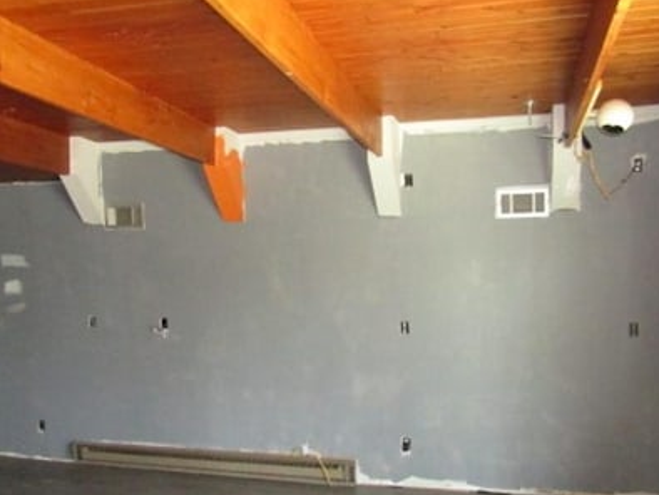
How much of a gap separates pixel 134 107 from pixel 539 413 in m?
2.99

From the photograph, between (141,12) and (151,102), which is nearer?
(141,12)

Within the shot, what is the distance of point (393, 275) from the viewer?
465cm

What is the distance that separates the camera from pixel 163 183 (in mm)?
5063

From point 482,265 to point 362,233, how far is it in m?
0.80

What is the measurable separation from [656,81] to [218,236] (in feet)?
9.37

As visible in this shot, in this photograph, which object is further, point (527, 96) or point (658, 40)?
point (527, 96)

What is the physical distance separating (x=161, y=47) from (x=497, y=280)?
2.54 metres

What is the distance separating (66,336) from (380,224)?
8.45ft

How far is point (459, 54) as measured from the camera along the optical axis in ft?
10.3

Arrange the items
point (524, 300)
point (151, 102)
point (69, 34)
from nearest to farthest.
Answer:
1. point (69, 34)
2. point (151, 102)
3. point (524, 300)

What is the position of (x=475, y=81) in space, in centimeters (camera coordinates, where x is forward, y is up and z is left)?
(360, 82, -72)

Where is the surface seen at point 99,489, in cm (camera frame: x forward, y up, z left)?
(454, -161, 153)

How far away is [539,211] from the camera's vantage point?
444cm

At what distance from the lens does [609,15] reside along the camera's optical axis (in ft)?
7.36

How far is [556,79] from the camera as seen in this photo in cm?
359

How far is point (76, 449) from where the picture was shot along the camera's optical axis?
5.21m

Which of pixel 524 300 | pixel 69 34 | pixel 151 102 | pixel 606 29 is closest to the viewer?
pixel 606 29

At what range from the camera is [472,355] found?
450cm

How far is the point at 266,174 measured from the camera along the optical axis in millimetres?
4874

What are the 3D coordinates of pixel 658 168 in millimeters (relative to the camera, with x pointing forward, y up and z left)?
(4280, 460, -1923)

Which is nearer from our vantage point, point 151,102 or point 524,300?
point 151,102

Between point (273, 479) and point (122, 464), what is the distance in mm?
1196
